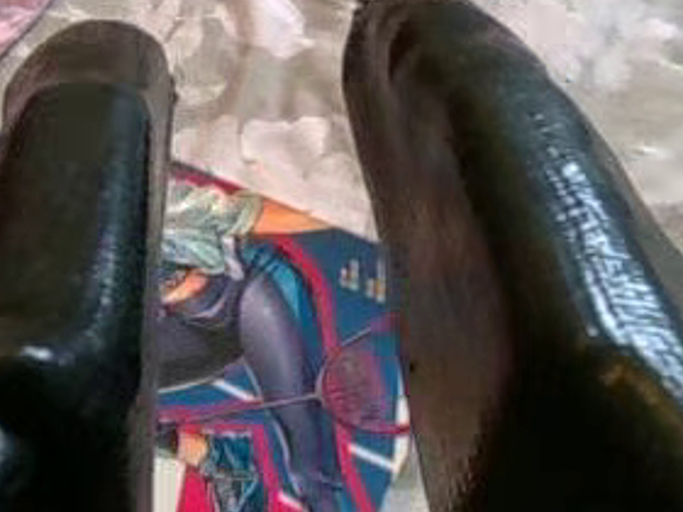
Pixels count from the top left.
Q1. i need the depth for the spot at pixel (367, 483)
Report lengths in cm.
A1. 33.2

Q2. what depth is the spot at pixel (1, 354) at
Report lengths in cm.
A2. 7.1

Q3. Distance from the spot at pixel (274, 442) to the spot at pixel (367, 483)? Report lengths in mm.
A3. 33

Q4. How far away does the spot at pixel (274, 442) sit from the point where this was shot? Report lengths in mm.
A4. 336

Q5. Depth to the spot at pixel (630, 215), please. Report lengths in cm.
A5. 7.7

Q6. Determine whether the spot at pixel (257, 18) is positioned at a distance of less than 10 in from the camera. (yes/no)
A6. no

